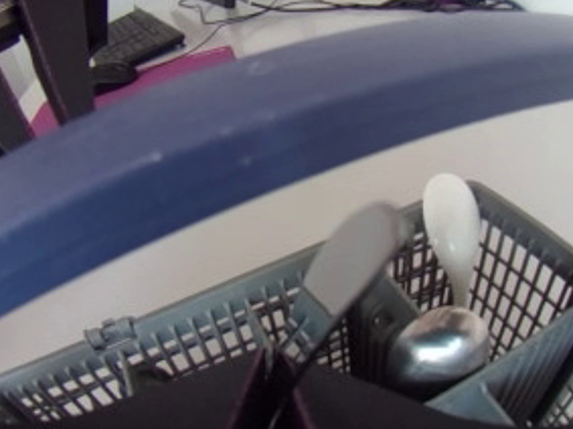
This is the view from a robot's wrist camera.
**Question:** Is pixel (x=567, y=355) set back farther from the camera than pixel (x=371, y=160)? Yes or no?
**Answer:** no

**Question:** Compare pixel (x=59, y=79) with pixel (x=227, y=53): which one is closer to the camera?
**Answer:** pixel (x=59, y=79)

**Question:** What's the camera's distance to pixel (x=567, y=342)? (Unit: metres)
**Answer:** about 0.140 m

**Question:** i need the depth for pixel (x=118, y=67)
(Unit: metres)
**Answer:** about 0.689 m

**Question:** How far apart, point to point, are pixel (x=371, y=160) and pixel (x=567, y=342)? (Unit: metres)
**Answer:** about 0.297 m

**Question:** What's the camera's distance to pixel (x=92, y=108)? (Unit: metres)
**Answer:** about 0.117 m

